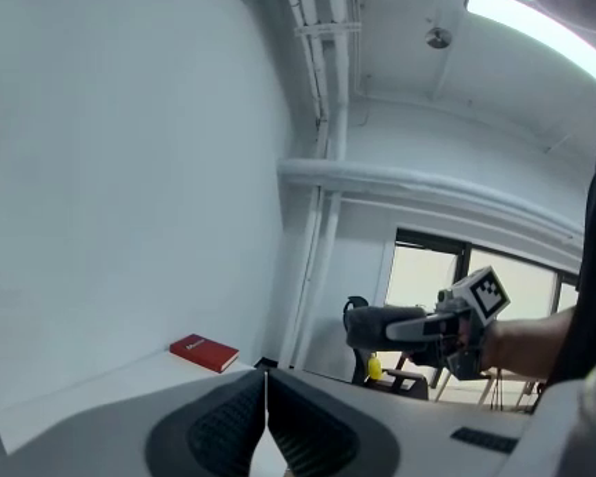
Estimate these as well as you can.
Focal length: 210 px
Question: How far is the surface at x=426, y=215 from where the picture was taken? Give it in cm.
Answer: 202.8 centimetres.

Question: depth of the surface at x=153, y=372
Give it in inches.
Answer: 19.8 inches.

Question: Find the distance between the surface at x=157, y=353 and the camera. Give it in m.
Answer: 0.623 metres.

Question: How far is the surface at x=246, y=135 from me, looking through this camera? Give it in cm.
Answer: 117.7 centimetres.

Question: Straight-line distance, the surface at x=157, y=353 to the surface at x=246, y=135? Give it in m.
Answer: 1.231 metres.

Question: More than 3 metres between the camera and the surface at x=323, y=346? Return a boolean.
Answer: False

